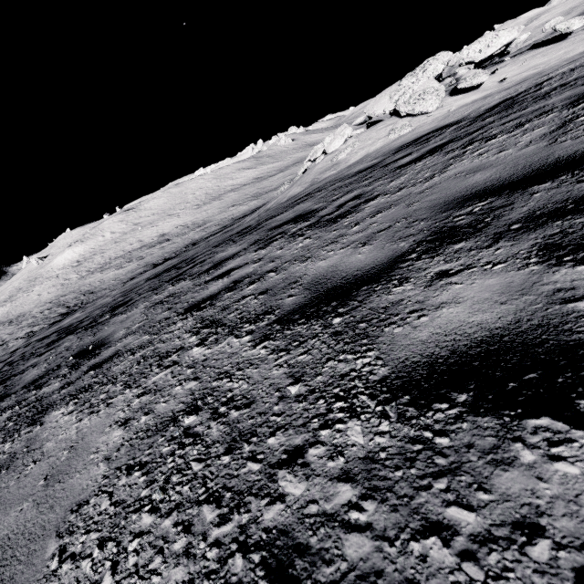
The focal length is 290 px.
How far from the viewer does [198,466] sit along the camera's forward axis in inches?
47.6

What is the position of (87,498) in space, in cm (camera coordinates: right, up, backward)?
(-97, -98, -138)

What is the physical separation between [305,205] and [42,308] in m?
44.7

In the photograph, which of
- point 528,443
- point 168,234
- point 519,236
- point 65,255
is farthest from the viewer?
point 65,255

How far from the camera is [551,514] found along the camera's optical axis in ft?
1.91

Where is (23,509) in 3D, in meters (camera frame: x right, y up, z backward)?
(-1.44, -1.17, -1.57)

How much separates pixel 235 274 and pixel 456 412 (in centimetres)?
362

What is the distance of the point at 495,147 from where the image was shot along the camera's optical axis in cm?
325

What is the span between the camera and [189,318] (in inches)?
132

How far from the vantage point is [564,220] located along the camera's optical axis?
146cm

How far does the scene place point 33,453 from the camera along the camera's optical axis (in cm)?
215

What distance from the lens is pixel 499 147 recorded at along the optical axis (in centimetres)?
318

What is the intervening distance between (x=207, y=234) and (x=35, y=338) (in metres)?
18.7

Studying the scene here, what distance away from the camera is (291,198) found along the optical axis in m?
10.3

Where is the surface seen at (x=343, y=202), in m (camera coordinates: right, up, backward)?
(0.85, 1.48, -4.80)

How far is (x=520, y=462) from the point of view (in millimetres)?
684

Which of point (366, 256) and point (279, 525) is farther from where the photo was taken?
point (366, 256)

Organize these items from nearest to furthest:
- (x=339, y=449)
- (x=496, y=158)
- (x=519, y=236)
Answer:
1. (x=339, y=449)
2. (x=519, y=236)
3. (x=496, y=158)

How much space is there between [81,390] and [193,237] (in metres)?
35.4

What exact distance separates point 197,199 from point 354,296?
67921 millimetres

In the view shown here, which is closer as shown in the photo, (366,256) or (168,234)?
(366,256)

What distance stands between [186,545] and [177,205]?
7112 centimetres

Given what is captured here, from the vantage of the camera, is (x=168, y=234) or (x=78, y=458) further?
(x=168, y=234)
